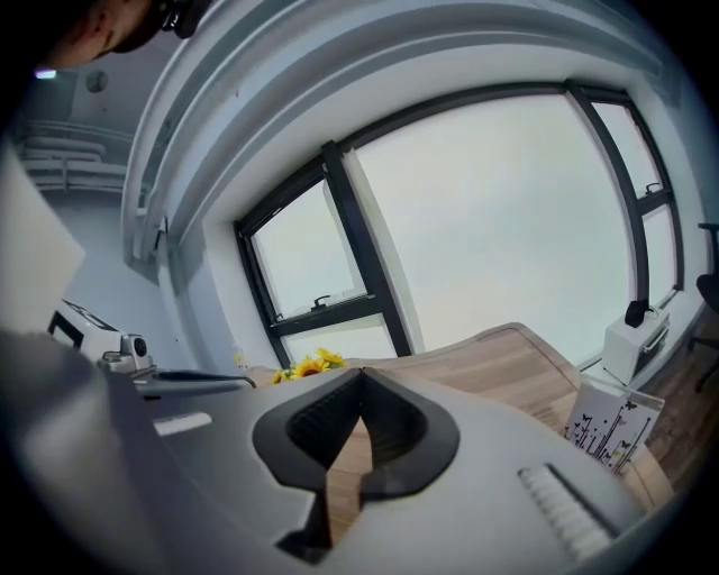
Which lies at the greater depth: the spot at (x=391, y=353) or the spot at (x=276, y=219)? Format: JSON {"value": "spot at (x=276, y=219)"}
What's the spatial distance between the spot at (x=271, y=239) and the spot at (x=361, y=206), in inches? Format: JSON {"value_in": 27.9}
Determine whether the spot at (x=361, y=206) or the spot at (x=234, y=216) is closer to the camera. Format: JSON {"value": "spot at (x=361, y=206)"}
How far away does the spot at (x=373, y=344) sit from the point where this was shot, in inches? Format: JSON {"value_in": 36.2}
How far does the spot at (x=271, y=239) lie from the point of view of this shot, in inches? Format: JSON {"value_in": 42.7}
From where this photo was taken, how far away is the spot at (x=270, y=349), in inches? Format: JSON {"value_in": 42.8}
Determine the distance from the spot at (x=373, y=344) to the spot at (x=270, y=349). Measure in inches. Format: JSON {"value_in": 29.7}
